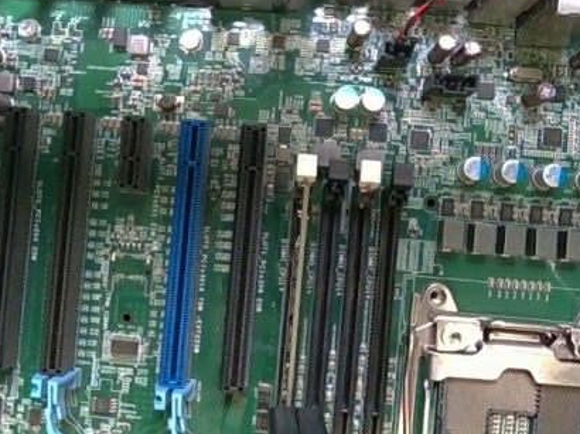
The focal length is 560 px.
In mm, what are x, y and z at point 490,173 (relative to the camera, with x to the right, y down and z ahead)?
(70, -15, 199)

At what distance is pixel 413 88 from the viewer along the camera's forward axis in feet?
0.654

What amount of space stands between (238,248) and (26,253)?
75 mm

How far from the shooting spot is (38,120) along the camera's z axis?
192 millimetres

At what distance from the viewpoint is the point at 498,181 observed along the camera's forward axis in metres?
0.197

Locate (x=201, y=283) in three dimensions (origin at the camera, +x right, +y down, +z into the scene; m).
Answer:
(-0.031, 0.023, 0.194)

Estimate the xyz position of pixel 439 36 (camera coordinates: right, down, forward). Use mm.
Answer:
(52, -64, 199)

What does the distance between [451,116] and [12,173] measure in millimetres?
155

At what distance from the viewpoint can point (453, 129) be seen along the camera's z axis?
199 millimetres

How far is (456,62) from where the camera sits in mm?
197

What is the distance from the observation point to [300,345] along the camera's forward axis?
7.61 inches

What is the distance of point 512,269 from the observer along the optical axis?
0.650ft

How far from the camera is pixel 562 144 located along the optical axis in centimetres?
20.0

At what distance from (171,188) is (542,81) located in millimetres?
136

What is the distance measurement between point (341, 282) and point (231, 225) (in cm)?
4.3

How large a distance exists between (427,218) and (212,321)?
8.3 cm

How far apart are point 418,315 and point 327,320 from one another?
0.031 metres

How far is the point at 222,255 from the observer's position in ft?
0.638
